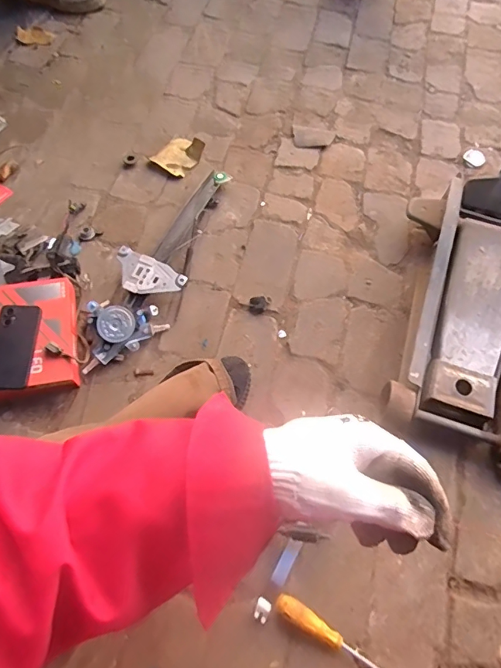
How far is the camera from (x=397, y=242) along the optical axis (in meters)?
1.06

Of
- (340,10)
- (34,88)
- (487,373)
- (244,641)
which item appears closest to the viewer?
(244,641)

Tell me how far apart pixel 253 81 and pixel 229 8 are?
0.36m

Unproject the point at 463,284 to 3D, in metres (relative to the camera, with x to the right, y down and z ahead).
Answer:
(0.404, -0.099, 0.898)

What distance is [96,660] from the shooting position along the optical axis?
2.362 ft

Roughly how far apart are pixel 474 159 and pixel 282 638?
3.680ft

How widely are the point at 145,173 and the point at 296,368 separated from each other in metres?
0.59

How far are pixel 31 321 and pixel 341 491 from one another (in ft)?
2.42

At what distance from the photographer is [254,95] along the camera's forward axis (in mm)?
1241

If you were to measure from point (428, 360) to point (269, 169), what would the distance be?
1.987 ft

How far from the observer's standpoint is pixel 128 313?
2.910 ft

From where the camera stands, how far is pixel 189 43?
1351mm

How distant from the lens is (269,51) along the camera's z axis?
133.1 centimetres

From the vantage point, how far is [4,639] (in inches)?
11.08

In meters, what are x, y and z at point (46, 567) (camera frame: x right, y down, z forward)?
(-0.118, 0.133, 0.275)

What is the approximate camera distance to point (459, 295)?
2.948 feet

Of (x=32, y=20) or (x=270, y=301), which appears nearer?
(x=270, y=301)

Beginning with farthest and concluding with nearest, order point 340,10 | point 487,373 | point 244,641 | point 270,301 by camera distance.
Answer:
point 340,10 > point 270,301 > point 487,373 > point 244,641

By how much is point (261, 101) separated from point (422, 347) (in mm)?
802

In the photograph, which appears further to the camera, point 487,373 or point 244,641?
point 487,373

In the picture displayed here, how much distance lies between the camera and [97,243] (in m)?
1.00

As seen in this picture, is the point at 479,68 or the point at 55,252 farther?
the point at 479,68

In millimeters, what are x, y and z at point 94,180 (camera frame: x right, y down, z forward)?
(-373, -367, 1077)
